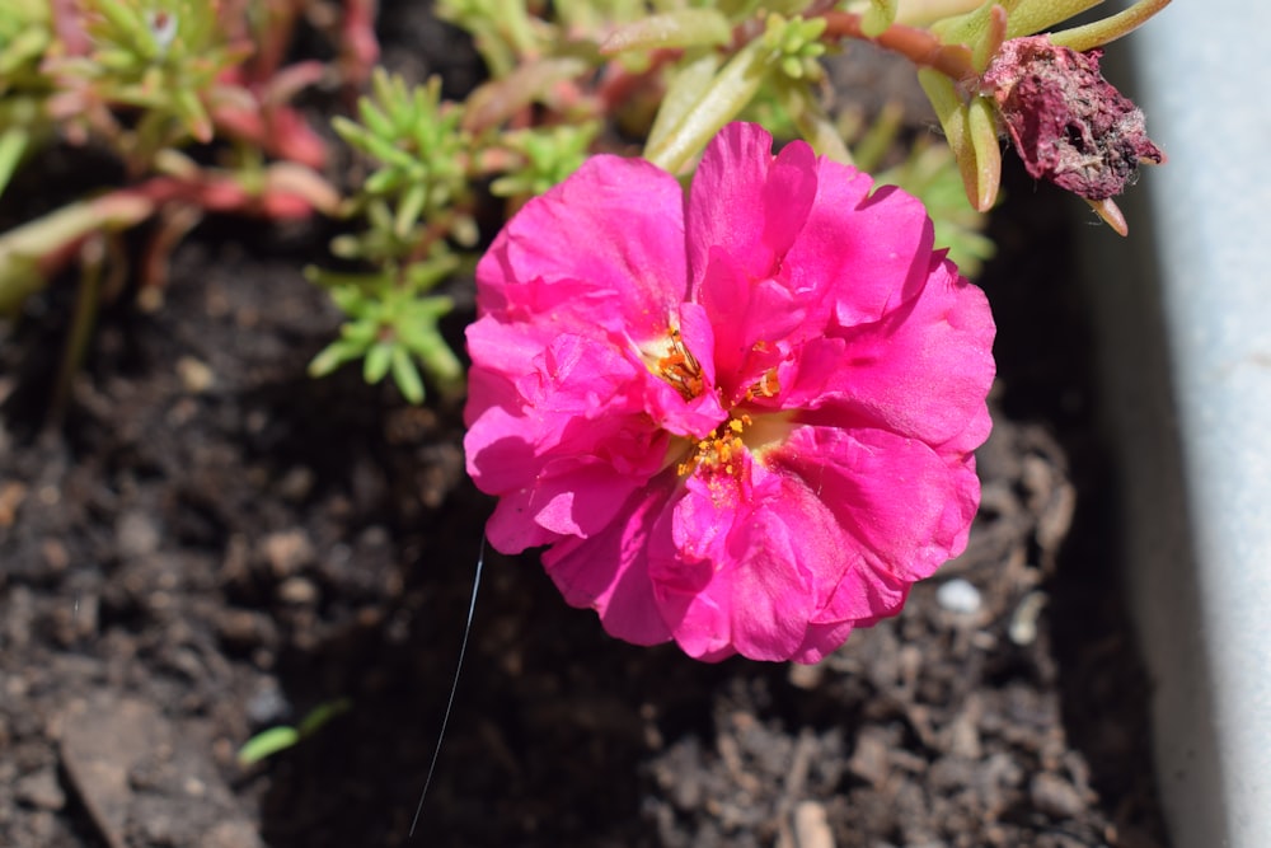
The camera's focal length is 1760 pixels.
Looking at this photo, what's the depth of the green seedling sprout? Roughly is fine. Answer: 0.20 m
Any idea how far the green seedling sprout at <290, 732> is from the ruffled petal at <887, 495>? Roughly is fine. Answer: 0.09 m
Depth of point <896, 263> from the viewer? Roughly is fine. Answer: 0.15 m
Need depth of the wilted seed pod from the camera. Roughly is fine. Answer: 0.15 m
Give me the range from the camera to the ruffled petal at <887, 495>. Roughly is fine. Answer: 0.15 m
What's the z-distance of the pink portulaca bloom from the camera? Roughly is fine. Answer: 0.16 m
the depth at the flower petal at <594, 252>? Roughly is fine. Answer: 0.16 m
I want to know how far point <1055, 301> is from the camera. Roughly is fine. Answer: 0.22 m
